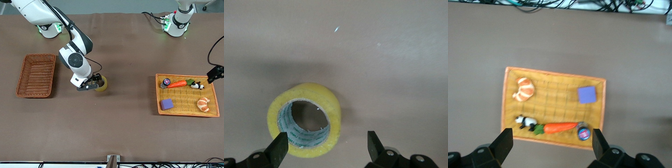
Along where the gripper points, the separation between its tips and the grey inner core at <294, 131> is 5.7cm.
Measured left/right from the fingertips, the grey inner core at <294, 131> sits 5.9cm to the left.
